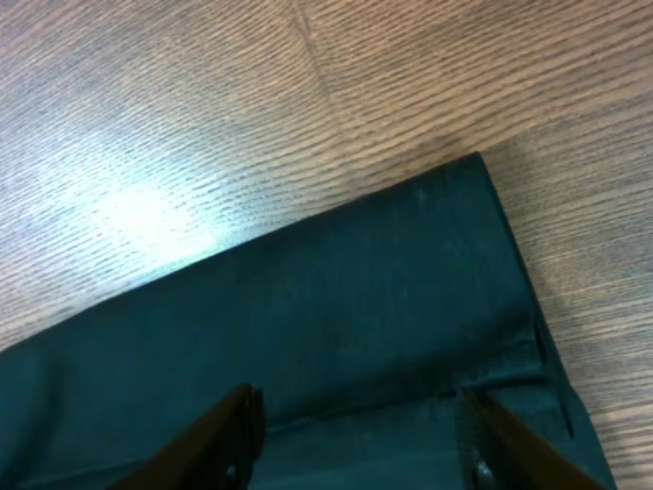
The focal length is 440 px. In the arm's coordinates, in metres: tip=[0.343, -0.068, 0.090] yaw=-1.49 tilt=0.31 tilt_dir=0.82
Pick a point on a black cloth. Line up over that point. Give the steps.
Black cloth: at (367, 311)
Spot straight below the gripper: (408, 283)
Offset right in the image ≈ -0.017 m
Offset up in the image ≈ -0.014 m
Image right, in the arm's axes = (cos(yaw), sin(yaw)) = (cos(-1.49), sin(-1.49)) = (0.081, -0.997)
Image up, in the arm's axes = (-sin(yaw), cos(yaw)) = (0.997, 0.081)
Move = offset right × image right + offset up × image up = -0.017 × (0.081, -0.997) + (-0.014) × (0.997, 0.081) = (-0.015, 0.016) m
Target = tip + move = (0.343, -0.068) + (-0.015, 0.016) = (0.328, -0.052) m
Distance to move = √((-0.015)² + 0.016²) = 0.022 m
Lined up already (within 0.02 m)? 0.022 ≥ 0.02, so no
